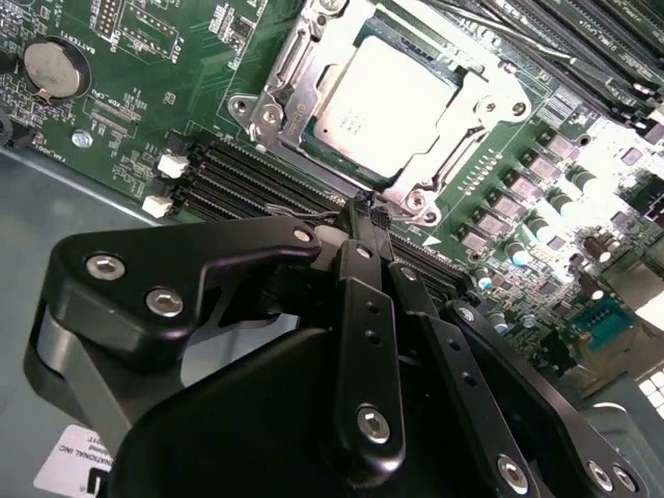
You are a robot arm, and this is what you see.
**How wide is the coin battery from the gripper's point of view? I need it in inches.**
0.9 inches

**How far is it from the coin battery at (53,67) over to the cpu cover at (296,73)? I need it in inches.**
3.6 inches

**Estimate the distance from the camera to the coin battery. I need it in inches.**
6.0 inches

**What is the depth value of the cpu cover? I need it in inches.**
5.9 inches

